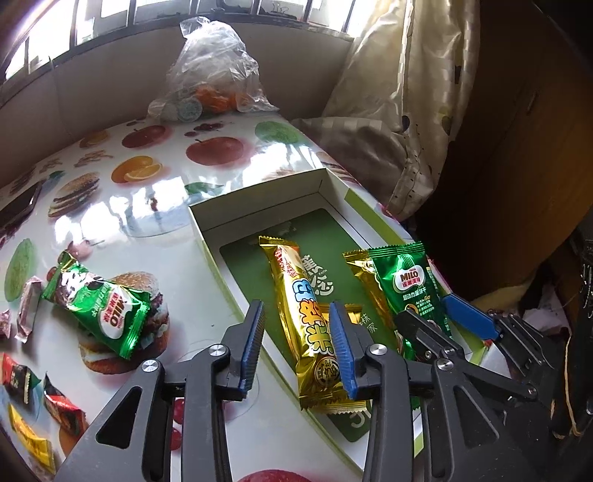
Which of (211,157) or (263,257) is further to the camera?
(211,157)

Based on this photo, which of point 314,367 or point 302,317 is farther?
point 302,317

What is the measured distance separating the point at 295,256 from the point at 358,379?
11.4cm

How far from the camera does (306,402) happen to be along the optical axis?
0.100 metres

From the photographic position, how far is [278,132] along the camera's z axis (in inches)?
13.17

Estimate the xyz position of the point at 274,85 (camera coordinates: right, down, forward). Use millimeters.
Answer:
(-51, -414, 468)

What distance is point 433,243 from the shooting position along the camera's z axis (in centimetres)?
72.9

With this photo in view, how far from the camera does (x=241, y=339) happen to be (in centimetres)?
8.6

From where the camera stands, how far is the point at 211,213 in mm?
182

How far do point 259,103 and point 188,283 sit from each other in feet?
1.033

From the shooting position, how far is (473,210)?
58.9cm

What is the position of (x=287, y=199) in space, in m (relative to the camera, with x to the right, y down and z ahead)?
(-0.007, -0.050, 0.227)

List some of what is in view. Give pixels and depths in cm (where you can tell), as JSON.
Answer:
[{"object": "long gold foil snack bar", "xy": [308, 326], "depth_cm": 12.7}, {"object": "small wrapped sweets", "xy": [26, 392]}]

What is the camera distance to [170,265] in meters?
0.170

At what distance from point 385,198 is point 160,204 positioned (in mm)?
495

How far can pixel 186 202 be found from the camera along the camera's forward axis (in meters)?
0.214

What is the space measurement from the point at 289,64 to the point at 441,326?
61.6 cm

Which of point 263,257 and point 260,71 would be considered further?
point 260,71
